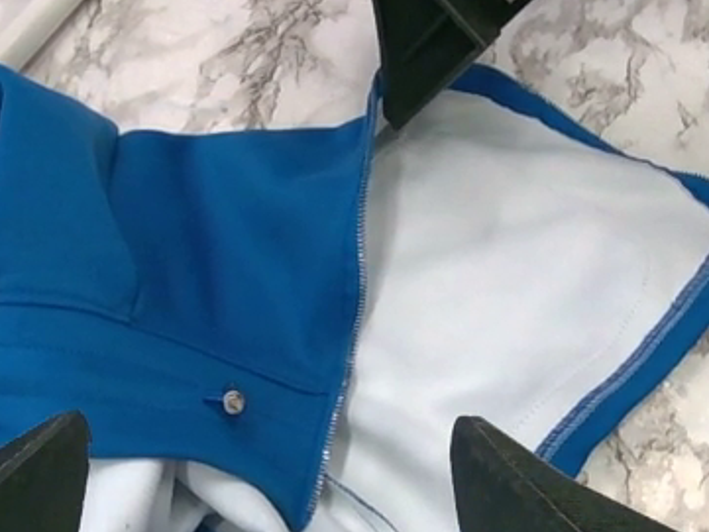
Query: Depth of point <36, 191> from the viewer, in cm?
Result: 32.7 centimeters
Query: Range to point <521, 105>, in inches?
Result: 19.3 inches
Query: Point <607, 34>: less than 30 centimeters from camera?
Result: No
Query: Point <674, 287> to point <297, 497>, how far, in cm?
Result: 22.0 centimeters
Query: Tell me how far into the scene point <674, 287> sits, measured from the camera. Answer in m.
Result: 0.405 meters
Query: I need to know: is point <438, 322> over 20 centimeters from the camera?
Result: Yes
